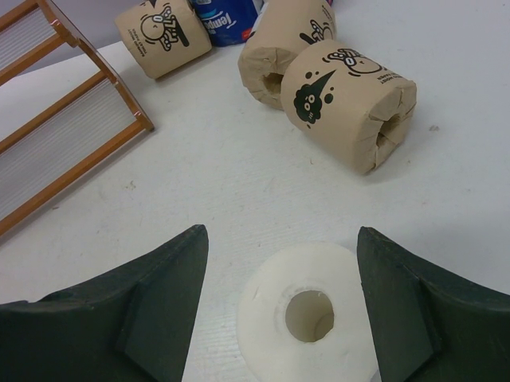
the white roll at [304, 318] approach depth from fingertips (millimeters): 8
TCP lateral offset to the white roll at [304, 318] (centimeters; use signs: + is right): 1.4
